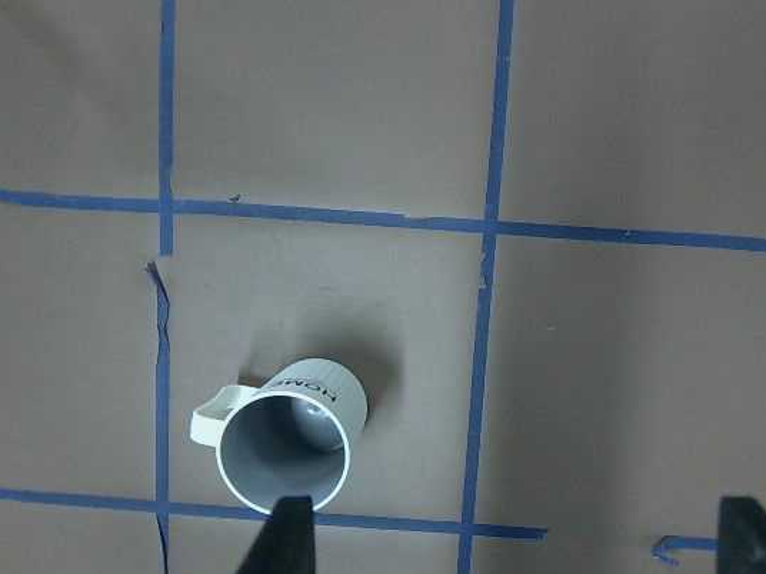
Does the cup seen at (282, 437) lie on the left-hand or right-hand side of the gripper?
left
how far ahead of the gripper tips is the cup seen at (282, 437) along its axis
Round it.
approx. 0.33 meters
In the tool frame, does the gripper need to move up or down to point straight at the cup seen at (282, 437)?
down
